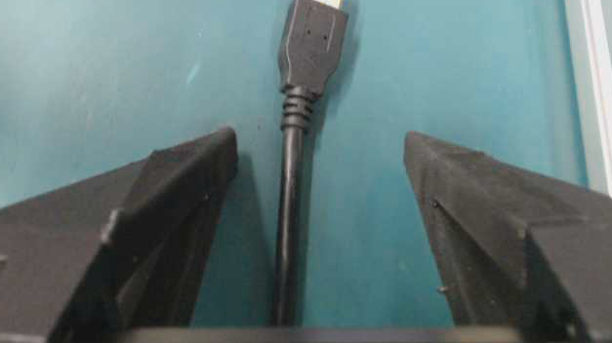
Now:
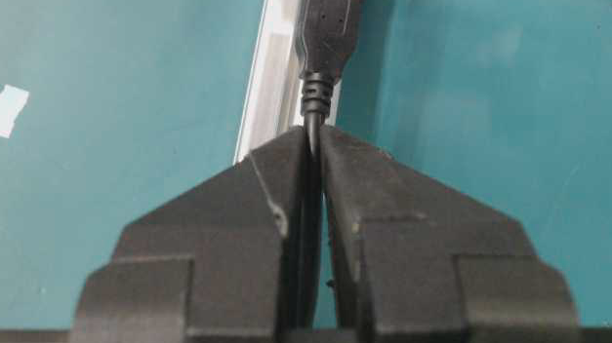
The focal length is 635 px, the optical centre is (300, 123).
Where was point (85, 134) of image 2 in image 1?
[408, 54]
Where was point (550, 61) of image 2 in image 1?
out of view
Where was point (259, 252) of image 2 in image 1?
moved
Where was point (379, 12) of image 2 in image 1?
out of view
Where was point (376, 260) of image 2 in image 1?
on the gripper
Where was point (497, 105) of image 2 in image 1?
out of view
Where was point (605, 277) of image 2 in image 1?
out of view
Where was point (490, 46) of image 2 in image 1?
out of view
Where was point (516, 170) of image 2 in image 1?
out of view
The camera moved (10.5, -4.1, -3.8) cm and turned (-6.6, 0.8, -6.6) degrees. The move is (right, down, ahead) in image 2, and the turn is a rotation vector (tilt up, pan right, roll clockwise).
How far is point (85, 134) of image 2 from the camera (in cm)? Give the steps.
Match in image 1: (408, 54)
Lens distortion: small
With the camera's turn undone = (408, 54) rotated by (6.6, -0.8, 6.6) degrees = (412, -8)
Parallax in x = 412 - 85 = 327 px
Pixels from centre = 412 - 300 = 112 px
Depth = (focal length * move right - pixels from centre * move ahead) / parallax = (635 * 10.5 - 112 * (-3.8)) / 327 = (6667.5 - (-425.6)) / 327 = 7093.1 / 327 = 21.7 cm
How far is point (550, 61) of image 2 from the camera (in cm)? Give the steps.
Match in image 1: out of view, so can't triangulate
Depth by eye: about 25.6 cm
